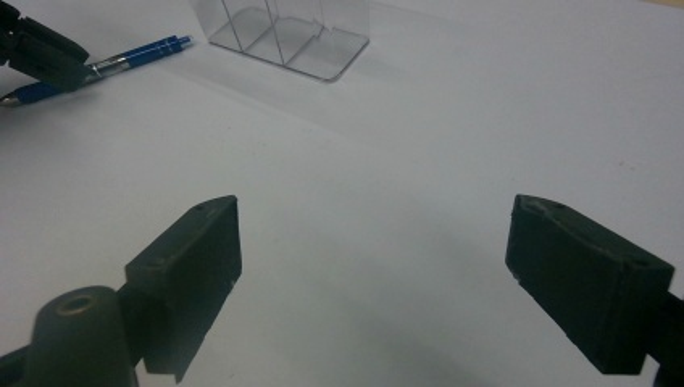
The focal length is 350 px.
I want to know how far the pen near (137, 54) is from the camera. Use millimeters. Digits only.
276
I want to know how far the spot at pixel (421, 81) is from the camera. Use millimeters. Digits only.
241
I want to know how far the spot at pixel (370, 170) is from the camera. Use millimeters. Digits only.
205
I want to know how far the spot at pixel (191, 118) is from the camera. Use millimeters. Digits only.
242
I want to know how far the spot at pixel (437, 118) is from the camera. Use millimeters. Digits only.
222
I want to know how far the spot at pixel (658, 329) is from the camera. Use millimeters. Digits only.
63
